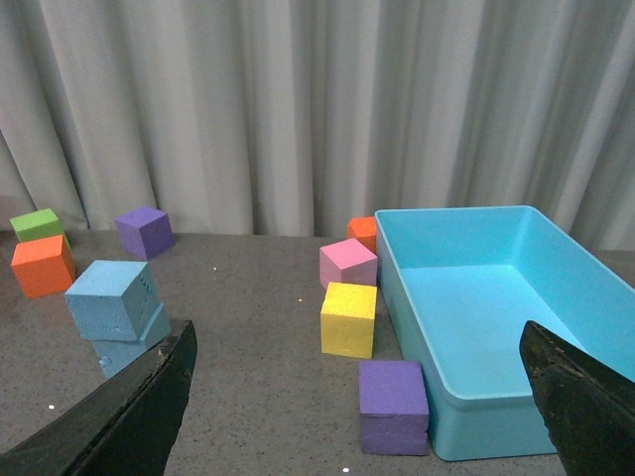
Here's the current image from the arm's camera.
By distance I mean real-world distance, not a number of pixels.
The segment joining point <384, 284> and point <16, 195> has a length of 66cm.
The depth of point <394, 229> is 58cm.
From the camera's viewpoint, the farther of point <16, 195> and point <348, 455> is point <16, 195>.
Of point <384, 284> and point <577, 123>, the one nearer the lens is point <384, 284>.
The z-distance from the camera to point <530, 453> is 35cm.
Relative to the camera, point <292, 23> sits at a depth of 54cm.
